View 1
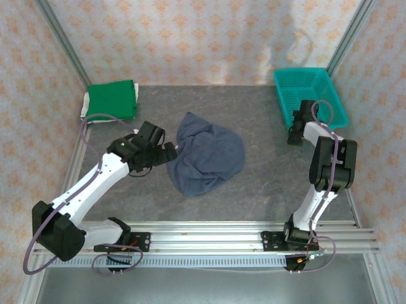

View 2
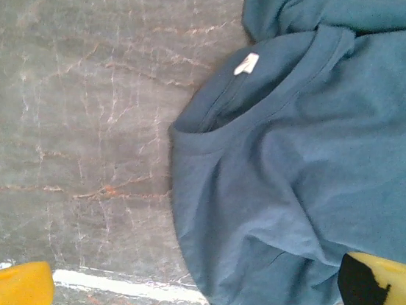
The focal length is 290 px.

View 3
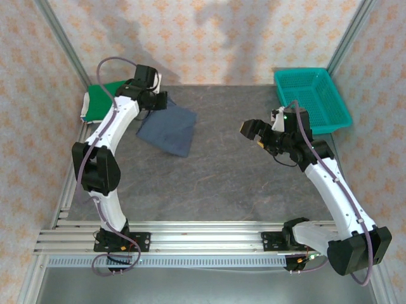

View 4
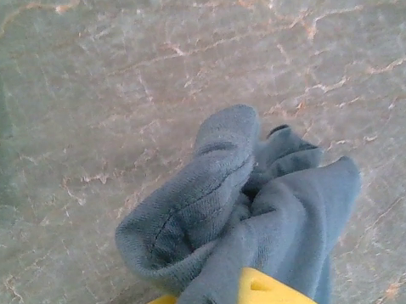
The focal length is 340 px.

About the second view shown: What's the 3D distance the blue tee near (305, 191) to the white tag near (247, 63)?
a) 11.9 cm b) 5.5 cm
a
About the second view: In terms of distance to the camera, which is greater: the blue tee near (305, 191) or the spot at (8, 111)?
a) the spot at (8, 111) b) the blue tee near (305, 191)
b
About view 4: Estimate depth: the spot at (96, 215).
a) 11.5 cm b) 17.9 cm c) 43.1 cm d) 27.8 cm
d
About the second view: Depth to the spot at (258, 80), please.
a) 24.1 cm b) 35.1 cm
a
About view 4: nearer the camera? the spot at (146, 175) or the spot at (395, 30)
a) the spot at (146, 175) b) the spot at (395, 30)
a
